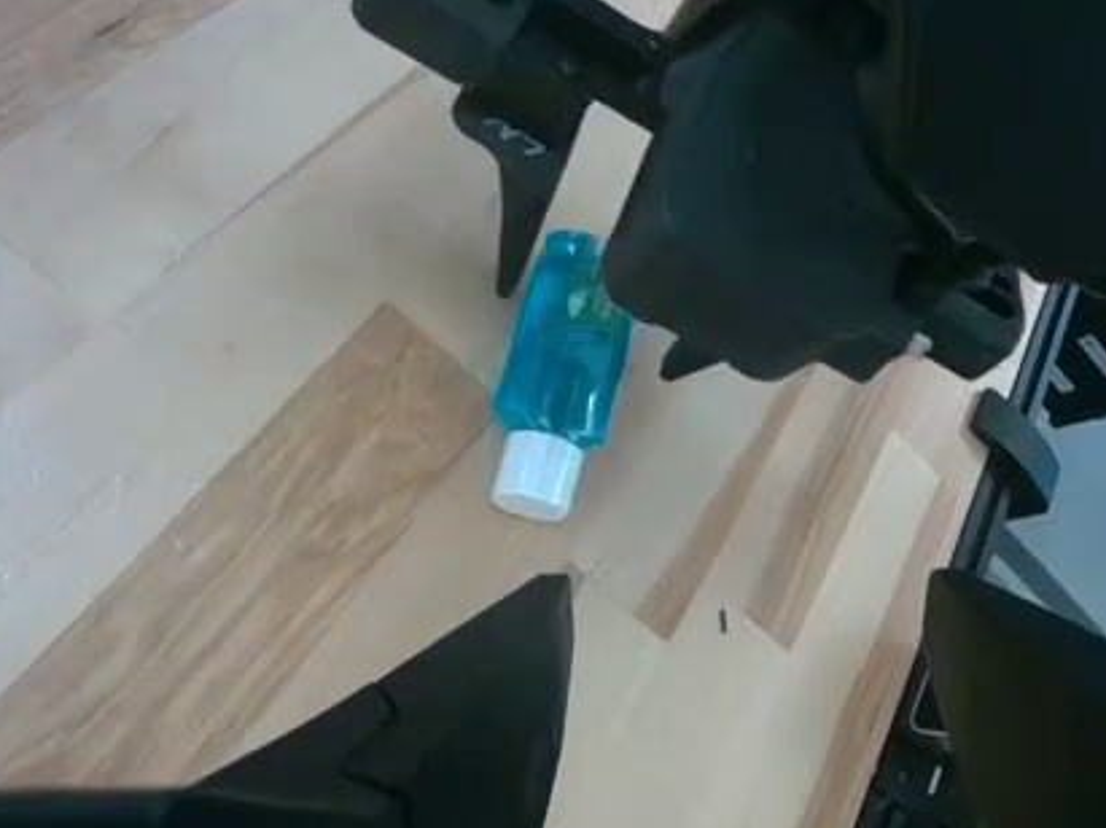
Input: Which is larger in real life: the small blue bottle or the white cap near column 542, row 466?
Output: the small blue bottle
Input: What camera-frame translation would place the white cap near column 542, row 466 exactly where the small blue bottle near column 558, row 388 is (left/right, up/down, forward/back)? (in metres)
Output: 0.004 meters right, 0.022 meters up, 0.002 meters forward
